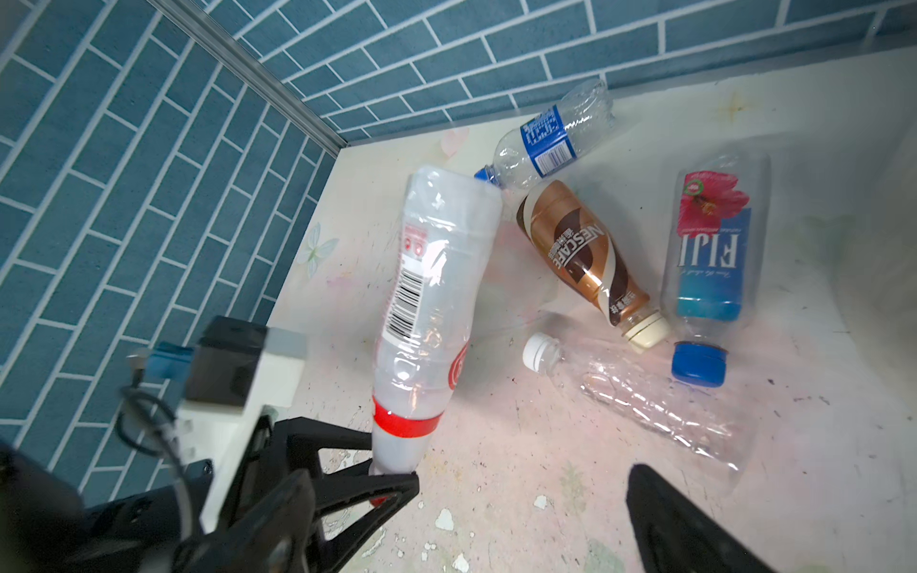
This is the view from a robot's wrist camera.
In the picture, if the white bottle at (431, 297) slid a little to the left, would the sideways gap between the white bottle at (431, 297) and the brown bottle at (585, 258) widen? yes
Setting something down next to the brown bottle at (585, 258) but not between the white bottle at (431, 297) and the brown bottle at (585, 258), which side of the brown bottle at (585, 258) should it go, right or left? right
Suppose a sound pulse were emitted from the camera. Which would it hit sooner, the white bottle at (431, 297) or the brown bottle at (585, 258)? the white bottle
